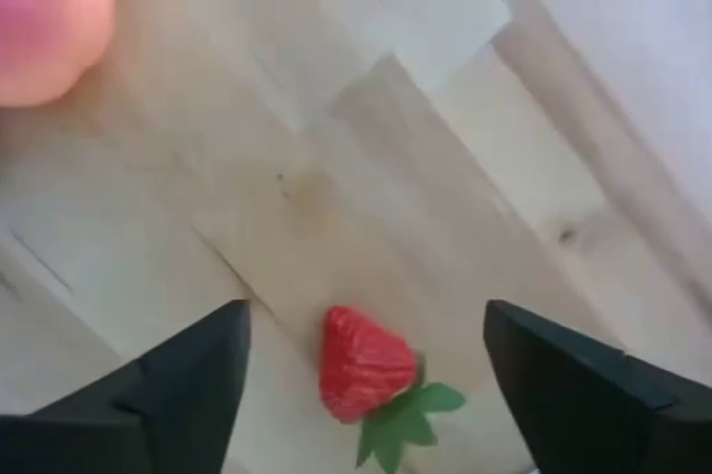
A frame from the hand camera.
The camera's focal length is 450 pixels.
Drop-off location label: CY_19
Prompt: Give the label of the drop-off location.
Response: CY_19

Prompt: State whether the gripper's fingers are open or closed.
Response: The gripper's fingers are open.

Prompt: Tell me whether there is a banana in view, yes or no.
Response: No, there is no banana in view.

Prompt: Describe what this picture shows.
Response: A red strawberry with green leaves lies on a pale wooden surface between two dark gripper fingers, with part of a round pinkish object at the upper left.

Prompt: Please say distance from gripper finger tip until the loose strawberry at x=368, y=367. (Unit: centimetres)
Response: Around 2.7 centimetres

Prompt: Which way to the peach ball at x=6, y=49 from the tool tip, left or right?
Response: Left

